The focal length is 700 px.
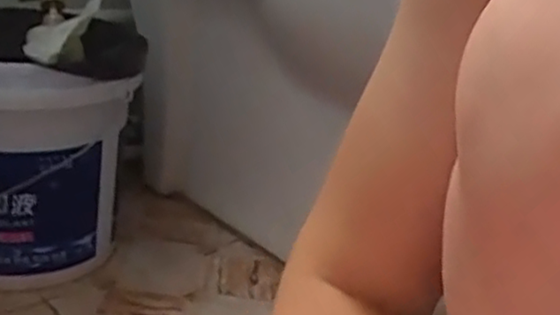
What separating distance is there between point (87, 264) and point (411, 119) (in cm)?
57.1

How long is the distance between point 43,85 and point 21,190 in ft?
0.38

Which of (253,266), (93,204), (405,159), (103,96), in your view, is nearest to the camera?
(405,159)

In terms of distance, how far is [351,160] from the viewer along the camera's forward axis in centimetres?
33.9

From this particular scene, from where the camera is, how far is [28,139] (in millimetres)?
670

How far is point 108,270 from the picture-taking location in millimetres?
811

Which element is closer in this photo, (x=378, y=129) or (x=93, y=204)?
(x=378, y=129)

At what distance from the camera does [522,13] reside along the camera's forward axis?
197 millimetres

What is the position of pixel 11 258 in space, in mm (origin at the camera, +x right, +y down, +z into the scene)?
(-288, 109, 730)

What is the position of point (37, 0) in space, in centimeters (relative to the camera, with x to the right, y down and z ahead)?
(-29.9, -19.4, 84.6)

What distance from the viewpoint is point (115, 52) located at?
2.346ft

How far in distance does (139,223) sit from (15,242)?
227mm

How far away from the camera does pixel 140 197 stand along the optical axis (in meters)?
1.01

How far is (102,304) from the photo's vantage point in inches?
29.76

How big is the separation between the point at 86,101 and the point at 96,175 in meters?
0.11

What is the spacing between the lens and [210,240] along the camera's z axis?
92.1 cm

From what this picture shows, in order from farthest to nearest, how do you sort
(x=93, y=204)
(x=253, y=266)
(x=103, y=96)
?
1. (x=253, y=266)
2. (x=93, y=204)
3. (x=103, y=96)

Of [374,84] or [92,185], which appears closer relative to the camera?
[374,84]

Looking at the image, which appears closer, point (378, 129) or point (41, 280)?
point (378, 129)

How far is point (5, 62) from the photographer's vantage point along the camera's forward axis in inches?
24.53

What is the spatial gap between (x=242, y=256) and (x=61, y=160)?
28.0 cm

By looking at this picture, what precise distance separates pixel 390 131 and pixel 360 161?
2.0 cm

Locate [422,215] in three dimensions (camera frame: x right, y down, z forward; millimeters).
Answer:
(65, 27, 325)
